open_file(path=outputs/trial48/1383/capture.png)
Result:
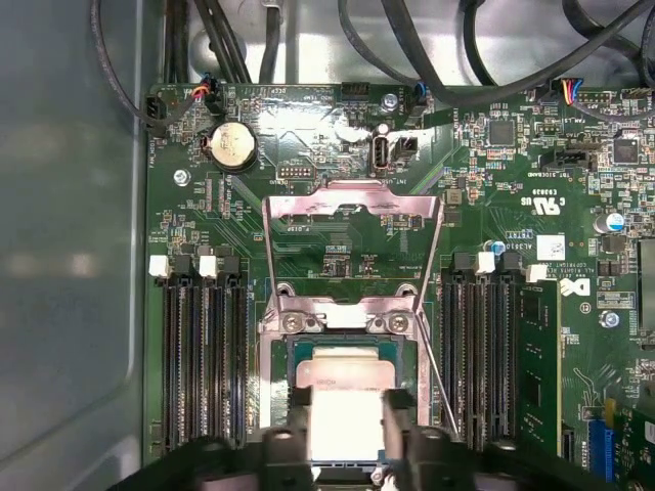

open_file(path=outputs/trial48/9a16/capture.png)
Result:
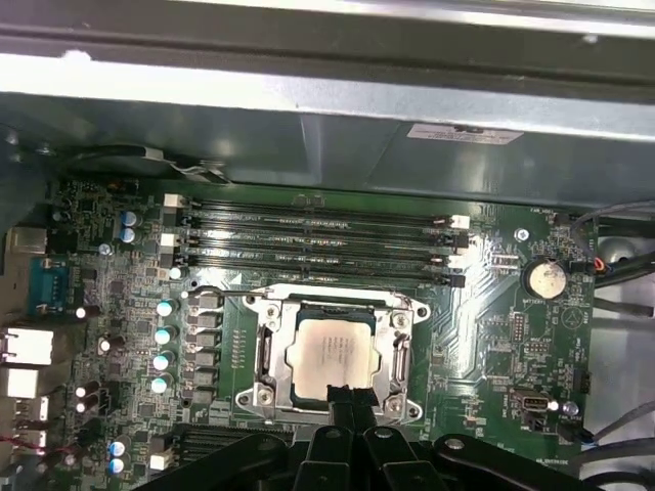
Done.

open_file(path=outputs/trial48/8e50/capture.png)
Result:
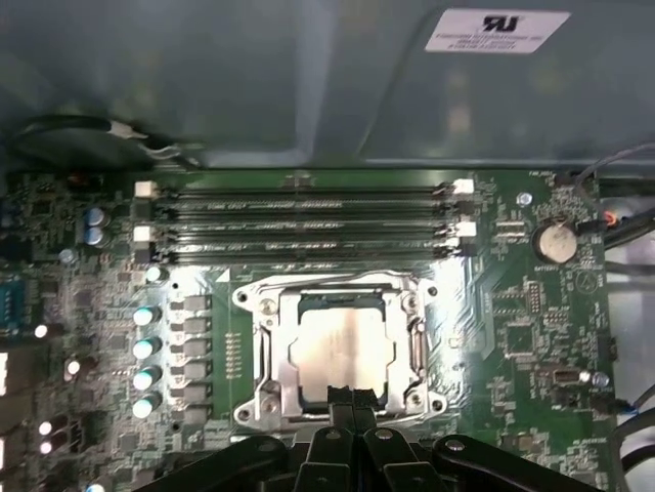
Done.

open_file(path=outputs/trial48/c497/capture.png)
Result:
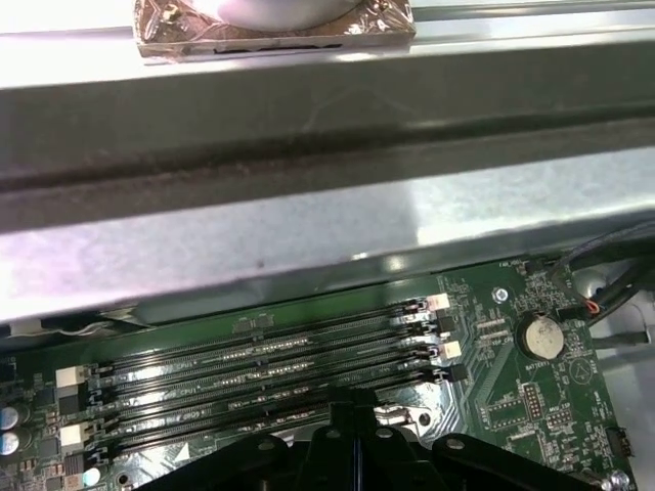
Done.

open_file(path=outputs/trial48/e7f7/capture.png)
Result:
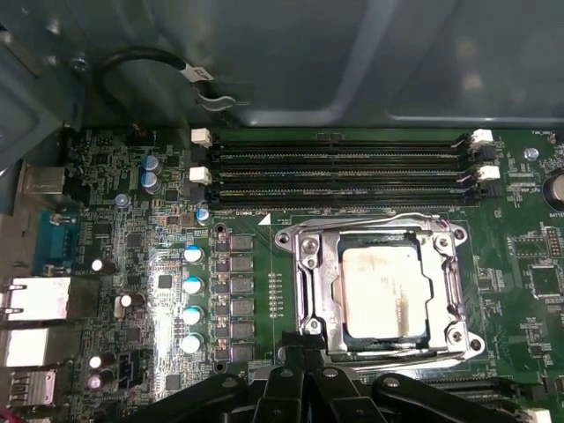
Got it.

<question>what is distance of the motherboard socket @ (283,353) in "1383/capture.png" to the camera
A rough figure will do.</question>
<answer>approx. 18 centimeters</answer>
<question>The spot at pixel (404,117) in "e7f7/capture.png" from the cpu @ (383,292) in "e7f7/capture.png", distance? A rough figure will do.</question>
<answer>approx. 10 centimeters</answer>
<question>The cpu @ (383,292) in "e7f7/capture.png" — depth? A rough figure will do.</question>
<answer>approx. 17 centimeters</answer>
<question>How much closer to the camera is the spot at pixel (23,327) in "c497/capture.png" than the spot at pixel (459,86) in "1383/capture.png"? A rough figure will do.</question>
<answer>6 centimeters</answer>
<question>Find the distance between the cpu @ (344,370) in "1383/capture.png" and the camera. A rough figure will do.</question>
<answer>approx. 17 centimeters</answer>
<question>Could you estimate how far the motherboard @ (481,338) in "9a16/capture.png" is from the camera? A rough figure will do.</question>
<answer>approx. 23 centimeters</answer>
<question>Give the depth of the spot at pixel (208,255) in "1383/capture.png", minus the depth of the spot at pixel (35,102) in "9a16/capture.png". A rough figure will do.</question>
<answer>6 centimeters</answer>
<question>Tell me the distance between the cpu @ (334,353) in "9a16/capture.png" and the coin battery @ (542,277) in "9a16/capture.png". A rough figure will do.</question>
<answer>approx. 12 centimeters</answer>
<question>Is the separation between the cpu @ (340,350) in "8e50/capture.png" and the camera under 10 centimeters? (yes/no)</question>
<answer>no</answer>
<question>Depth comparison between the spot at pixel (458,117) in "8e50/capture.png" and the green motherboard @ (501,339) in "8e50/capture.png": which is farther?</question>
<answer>the green motherboard @ (501,339) in "8e50/capture.png"</answer>
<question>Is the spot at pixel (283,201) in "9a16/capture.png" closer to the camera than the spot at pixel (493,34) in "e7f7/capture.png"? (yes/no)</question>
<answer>no</answer>
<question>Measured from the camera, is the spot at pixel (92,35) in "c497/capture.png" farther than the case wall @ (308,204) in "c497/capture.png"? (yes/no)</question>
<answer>yes</answer>
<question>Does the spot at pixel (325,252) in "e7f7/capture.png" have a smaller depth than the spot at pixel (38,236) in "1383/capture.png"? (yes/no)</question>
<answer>no</answer>
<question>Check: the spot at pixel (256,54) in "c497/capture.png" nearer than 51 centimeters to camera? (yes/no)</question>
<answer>yes</answer>
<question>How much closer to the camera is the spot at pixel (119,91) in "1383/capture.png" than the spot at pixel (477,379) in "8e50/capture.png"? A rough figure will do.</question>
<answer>5 centimeters</answer>
